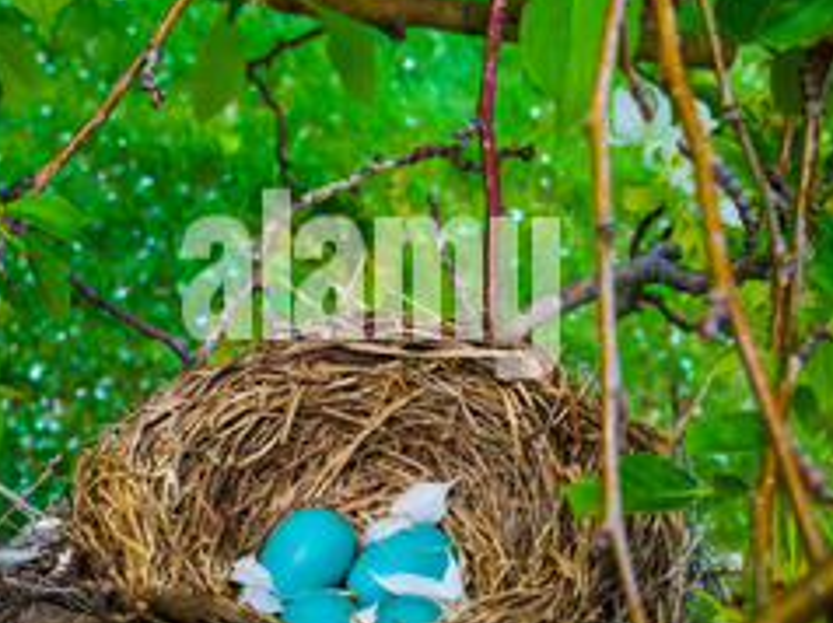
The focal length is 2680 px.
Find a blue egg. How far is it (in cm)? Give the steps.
Position in the image: (400, 561)
Endpoints: (348, 586), (449, 540)
Apparent size = sqrt((449 - 348)**2 + (586 - 540)**2) = 111 px
Actual size ~ 2.9 cm
Distance from the camera = focal length * actual size / apparent size = 2680 * 2.9 / 111 = 70.0 cm
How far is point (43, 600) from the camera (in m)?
0.600
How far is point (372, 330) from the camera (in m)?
0.742
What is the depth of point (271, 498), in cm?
74.8
